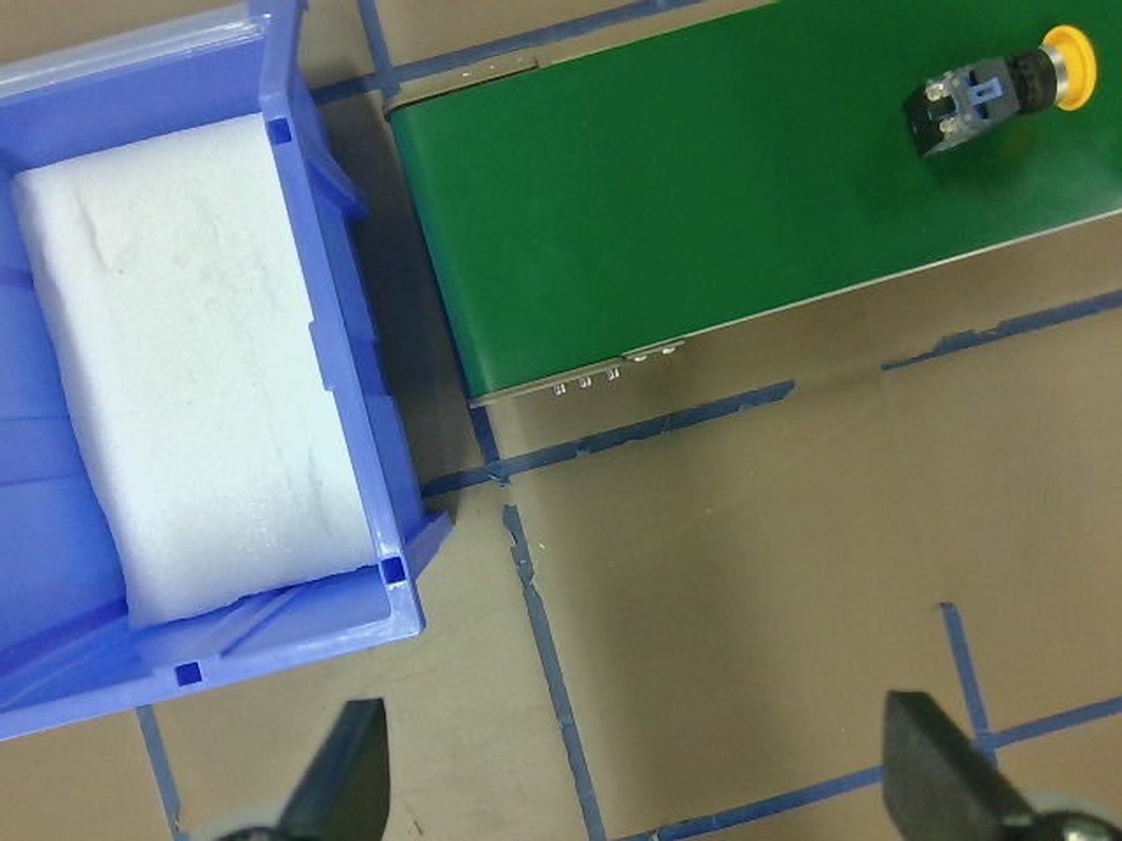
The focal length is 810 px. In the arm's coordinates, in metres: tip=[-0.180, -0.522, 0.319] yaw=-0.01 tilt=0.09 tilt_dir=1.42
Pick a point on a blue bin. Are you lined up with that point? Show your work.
Blue bin: pixel (76, 664)
Going straight down, the gripper lands at: (581, 508)
Offset right in the picture ≈ -0.250 m
Offset up in the picture ≈ -0.063 m
Picture right, in the arm's axes = (cos(yaw), sin(yaw)) = (cos(-0.01), sin(-0.01)) = (1.000, -0.010)
Picture up, in the arm's axes = (-sin(yaw), cos(yaw)) = (0.010, 1.000)
Move = offset right × picture right + offset up × picture up = -0.250 × (1.000, -0.010) + (-0.063) × (0.010, 1.000) = (-0.251, -0.060) m
Goal = tip + move = (-0.180, -0.522) + (-0.251, -0.060) = (-0.431, -0.582) m
Distance to move = √((-0.251)² + (-0.060)²) = 0.258 m
Lined up (within 0.02 m)? 0.258 ≥ 0.02, so no
